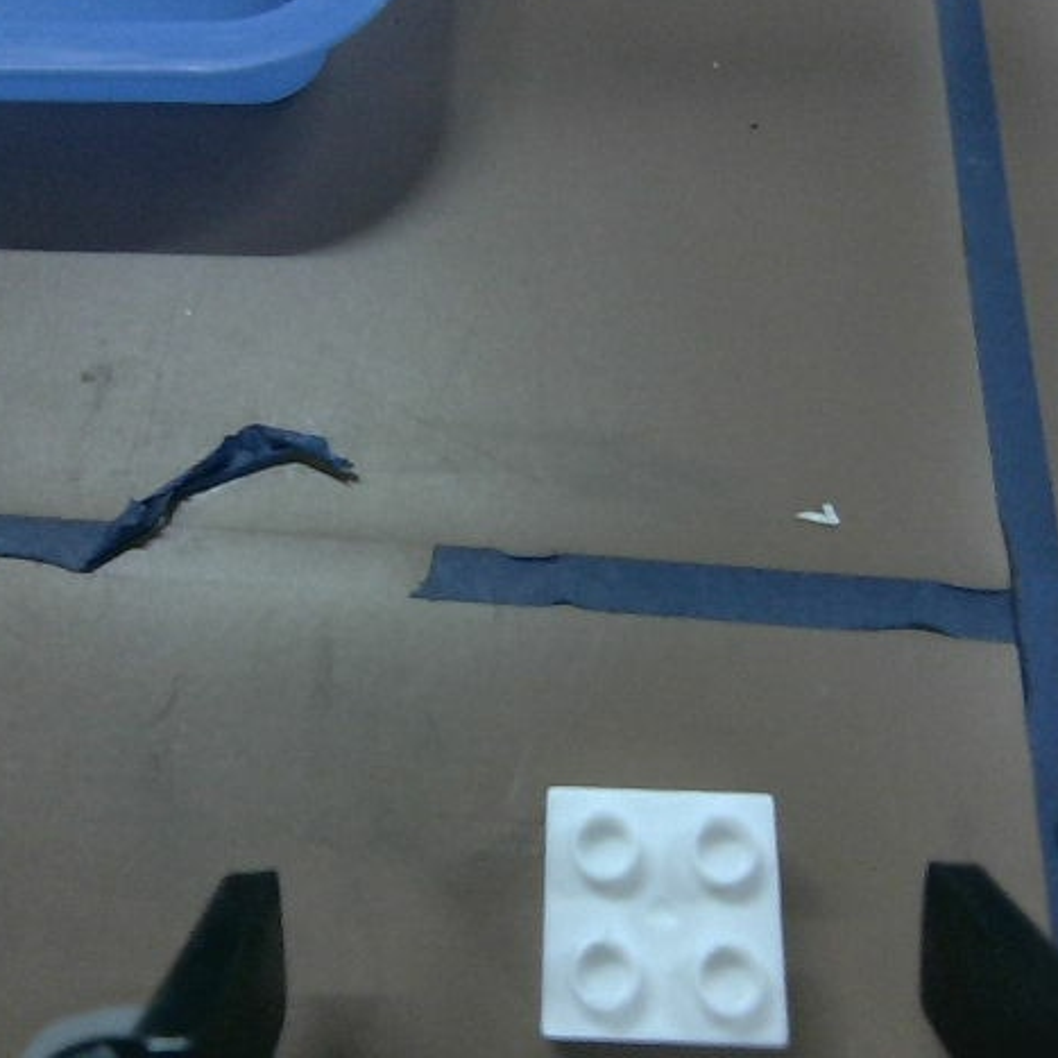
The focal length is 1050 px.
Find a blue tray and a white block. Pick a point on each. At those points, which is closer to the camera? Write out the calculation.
Blue tray: pixel (94, 37), depth ~ 19.1 cm
White block: pixel (662, 877), depth ~ 14.2 cm
Compare the depths: 14.2 < 19.1
Closer: white block
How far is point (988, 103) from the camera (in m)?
0.225
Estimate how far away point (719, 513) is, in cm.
18.6
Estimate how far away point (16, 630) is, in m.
0.180
